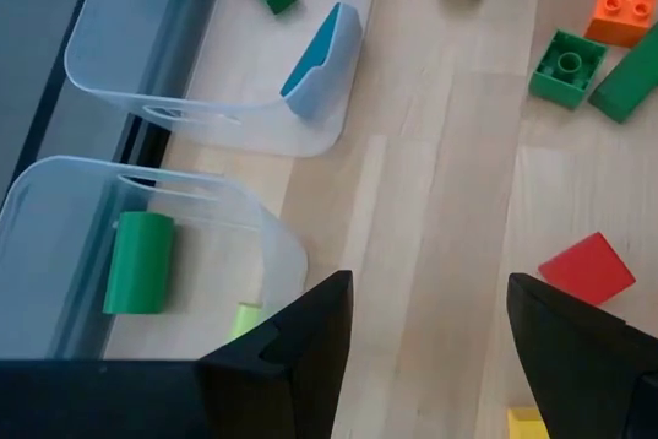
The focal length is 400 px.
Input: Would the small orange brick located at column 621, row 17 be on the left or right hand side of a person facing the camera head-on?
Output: Left.
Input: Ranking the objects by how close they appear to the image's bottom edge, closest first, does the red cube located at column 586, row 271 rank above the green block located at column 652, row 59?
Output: Yes.
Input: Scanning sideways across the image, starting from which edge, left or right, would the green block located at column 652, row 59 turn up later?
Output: Left.
